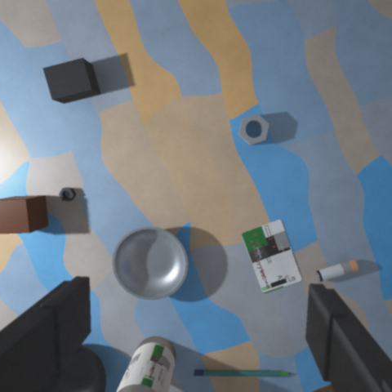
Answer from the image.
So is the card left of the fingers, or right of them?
Right, I think.
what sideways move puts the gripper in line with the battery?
151 millimeters right to line up with the battery.
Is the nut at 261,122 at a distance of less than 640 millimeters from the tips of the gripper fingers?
Yes
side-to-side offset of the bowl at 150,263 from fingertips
My estimate is 85 millimeters left.
